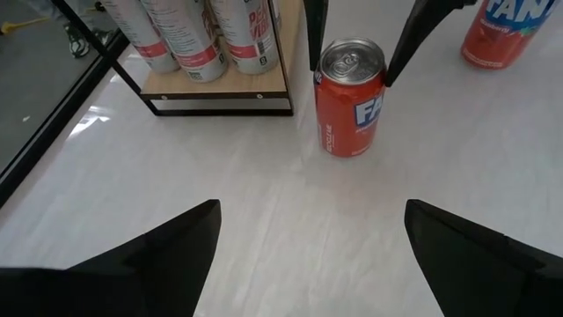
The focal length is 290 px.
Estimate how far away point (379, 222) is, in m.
0.292
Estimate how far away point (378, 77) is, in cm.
22.4
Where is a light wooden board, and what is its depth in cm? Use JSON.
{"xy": [171, 84], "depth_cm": 36.3}
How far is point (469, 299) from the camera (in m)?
0.073
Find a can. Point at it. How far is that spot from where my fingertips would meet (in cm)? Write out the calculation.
Where the fingertips would meet: at (310, 211), depth: about 11.0 cm
Can: at (348, 77), depth: about 22.7 cm
Forward = object depth - fingertip depth = 22.7 - 11.0 = 11.7 cm
Right of the fingertips: about 4.2 cm
Down from the fingertips: about -8.6 cm
Total distance = sqrt(forward^2 + right^2 + down^2) = sqrt(11.7^2 + 4.2^2 + (-8.6)^2) = 15.1 cm
